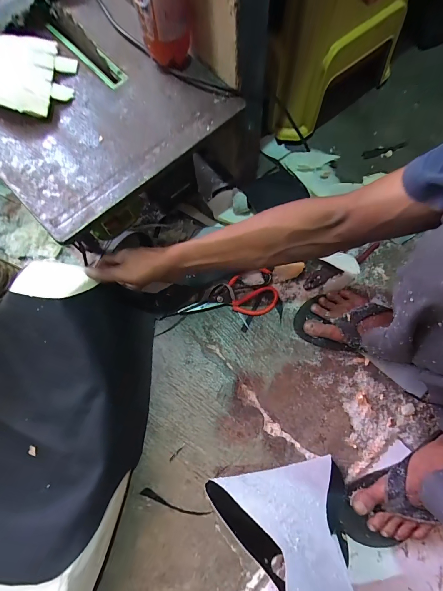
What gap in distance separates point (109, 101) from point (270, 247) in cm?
31.1

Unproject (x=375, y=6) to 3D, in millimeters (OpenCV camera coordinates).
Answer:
(300, -552, 583)

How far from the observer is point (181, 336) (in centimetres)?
57.7

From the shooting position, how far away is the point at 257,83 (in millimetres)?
490

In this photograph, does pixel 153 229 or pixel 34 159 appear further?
pixel 153 229

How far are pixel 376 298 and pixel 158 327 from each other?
0.46 m

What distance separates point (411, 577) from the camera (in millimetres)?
424

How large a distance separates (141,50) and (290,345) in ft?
1.77

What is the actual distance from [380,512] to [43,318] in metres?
0.62

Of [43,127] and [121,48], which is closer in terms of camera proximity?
[43,127]

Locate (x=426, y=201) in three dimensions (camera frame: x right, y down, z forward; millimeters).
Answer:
(181, -81, 247)

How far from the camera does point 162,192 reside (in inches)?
24.43

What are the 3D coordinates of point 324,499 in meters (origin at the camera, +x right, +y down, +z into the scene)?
(0.144, 0.284, 0.367)

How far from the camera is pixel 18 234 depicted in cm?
63.2

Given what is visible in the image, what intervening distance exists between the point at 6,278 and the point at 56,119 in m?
0.28

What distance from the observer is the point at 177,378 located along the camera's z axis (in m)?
0.55

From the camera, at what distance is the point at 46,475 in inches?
16.16

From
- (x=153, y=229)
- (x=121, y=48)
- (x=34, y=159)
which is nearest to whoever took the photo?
(x=34, y=159)

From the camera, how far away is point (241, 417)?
1.721 feet

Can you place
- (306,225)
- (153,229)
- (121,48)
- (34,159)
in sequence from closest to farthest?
(306,225)
(34,159)
(121,48)
(153,229)

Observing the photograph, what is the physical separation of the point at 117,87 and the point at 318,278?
18.43 inches

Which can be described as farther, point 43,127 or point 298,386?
point 298,386

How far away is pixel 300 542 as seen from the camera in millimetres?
287
